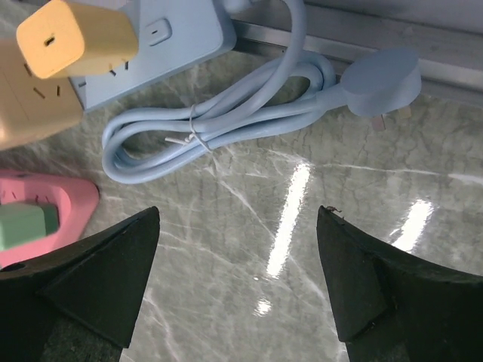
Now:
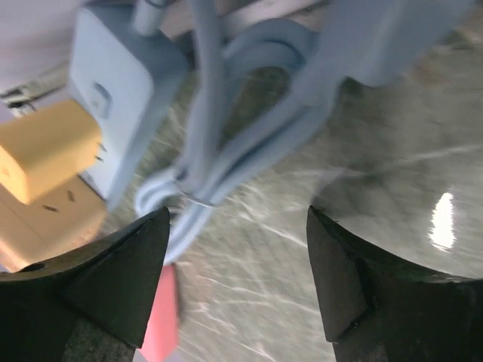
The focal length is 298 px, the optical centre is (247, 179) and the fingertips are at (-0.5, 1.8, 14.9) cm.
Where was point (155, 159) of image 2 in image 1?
[150, 96]
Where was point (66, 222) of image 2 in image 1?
[49, 112]
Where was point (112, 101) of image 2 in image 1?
[171, 37]
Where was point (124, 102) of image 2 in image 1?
[182, 42]
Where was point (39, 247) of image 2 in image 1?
[22, 123]
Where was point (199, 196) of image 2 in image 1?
[203, 138]
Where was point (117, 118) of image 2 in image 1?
[166, 51]
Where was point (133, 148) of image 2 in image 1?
[155, 80]
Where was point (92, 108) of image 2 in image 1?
[142, 32]
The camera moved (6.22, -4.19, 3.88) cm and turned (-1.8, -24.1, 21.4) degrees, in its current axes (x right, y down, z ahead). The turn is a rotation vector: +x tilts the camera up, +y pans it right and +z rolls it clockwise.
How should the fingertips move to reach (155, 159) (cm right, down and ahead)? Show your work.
In image 1: (150, 96)
Lens distortion: small
Corrected for the turn = (150, 96) rotated by (1.8, 24.1, -21.4) degrees = (252, 108)
Shift in x = 252 - 155 = 97 px
Pixels from centre = 252 - 247 = 5 px
Depth = (focal length * move right - pixels from centre * move ahead) / shift = (298 * 6.22 - 5 * 3.88) / 97 = (1853.56 - 19.4) / 97 = 1834.16 / 97 = 18.9 cm
Right of the camera = (x - centre x) * depth / focal length = (155 - 247) * 18.9 / 298 = -5.8 cm
Down from the camera = (y - centre y) * depth / focal length = (159 - 179) * 18.9 / 298 = -1.3 cm
From the fingertips = (right, down, depth) - fingertips = (-5.8, -1.3, 18.9) - (-0.5, 1.8, 14.9) = (-5.3, -3.1, 4.0) cm
Between the fingers? no
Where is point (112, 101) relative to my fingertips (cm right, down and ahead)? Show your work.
In image 1: (171, 37)
Lens distortion: small
Corrected for the turn = (171, 37) rotated by (1.8, 24.1, -21.4) degrees = (249, 47)
Shift in x = 249 - 112 = 137 px
Pixels from centre = 249 - 247 = 2 px
Depth = (focal length * move right - pixels from centre * move ahead) / shift = (298 * 6.22 - 2 * 3.88) / 137 = (1853.56 - 7.76) / 137 = 1845.8 / 137 = 13.5 cm
Right of the camera = (x - centre x) * depth / focal length = (112 - 247) * 13.5 / 298 = -6.1 cm
Down from the camera = (y - centre y) * depth / focal length = (101 - 179) * 13.5 / 298 = -3.5 cm
From the fingertips = (right, down, depth) - fingertips = (-6.1, -3.5, 13.5) - (-0.5, 1.8, 14.9) = (-5.6, -5.3, -1.4) cm
Between the fingers? no
